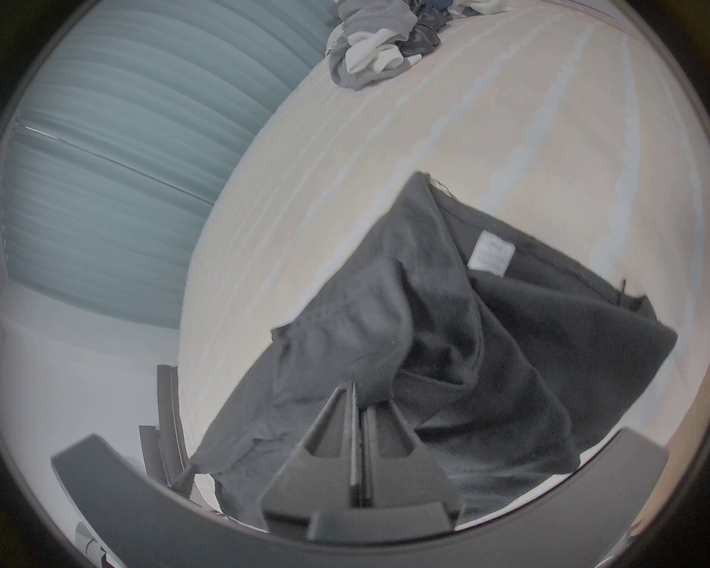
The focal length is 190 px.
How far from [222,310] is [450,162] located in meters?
0.430

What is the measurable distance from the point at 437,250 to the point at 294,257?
6.15 inches

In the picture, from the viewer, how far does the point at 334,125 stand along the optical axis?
0.815 ft

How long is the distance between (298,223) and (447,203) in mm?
173

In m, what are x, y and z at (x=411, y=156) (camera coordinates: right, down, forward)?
(0.050, -0.111, 0.144)

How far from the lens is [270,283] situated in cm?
23.2

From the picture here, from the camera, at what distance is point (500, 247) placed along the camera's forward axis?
0.089 m

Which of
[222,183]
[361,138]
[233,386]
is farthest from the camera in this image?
[222,183]

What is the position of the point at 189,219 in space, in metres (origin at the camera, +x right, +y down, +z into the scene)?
(-1.284, -0.505, 1.158)

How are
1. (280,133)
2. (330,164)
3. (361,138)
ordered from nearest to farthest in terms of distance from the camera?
1. (361,138)
2. (330,164)
3. (280,133)

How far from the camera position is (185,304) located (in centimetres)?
80.1

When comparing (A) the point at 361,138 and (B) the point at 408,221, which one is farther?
(A) the point at 361,138

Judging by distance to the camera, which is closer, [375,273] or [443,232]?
[443,232]

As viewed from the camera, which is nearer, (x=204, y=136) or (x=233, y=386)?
(x=233, y=386)

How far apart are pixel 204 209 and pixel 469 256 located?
1714 mm

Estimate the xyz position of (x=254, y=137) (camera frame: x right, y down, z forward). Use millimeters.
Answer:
(-687, -1010, 1019)

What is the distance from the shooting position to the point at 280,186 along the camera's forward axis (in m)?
0.301

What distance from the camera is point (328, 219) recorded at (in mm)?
190

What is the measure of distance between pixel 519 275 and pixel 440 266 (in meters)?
0.043

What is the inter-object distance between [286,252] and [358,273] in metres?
0.122

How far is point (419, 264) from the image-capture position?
0.366ft

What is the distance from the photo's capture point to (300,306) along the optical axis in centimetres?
18.3

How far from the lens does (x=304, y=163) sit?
26.7 cm
